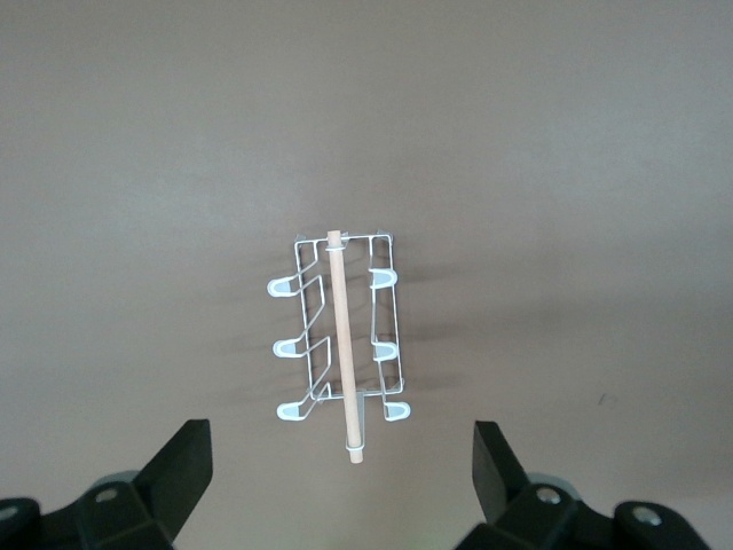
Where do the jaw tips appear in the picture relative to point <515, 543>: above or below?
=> In the picture, the jaw tips are above point <515, 543>.
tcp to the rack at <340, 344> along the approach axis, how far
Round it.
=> Ignoring sideways offset, the rack at <340, 344> is ahead of the fingertips along the approach axis by 30 centimeters.
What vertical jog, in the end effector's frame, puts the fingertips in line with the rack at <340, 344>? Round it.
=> The gripper's vertical error to the rack at <340, 344>, expressed in its own frame, is 3 centimeters down.
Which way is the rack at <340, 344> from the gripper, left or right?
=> In this image, the rack at <340, 344> sits on the gripper's left.
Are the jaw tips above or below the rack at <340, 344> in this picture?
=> The jaw tips appear below the rack at <340, 344> in the picture.
